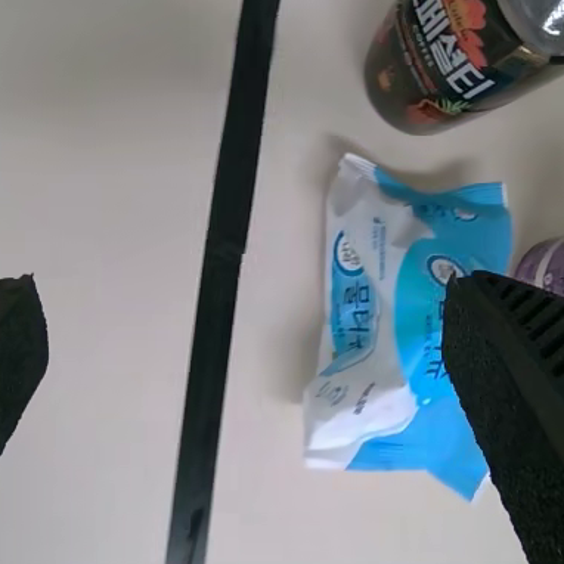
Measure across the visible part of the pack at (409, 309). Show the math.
Physical size ≈ 12.8 cm
Endpoints: (391, 470), (423, 191)
Apparent size = √((423 − 391)² + (470 − 191)²) = 281 px
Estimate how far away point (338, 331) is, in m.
0.27
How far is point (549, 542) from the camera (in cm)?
7.2
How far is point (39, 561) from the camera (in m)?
0.25
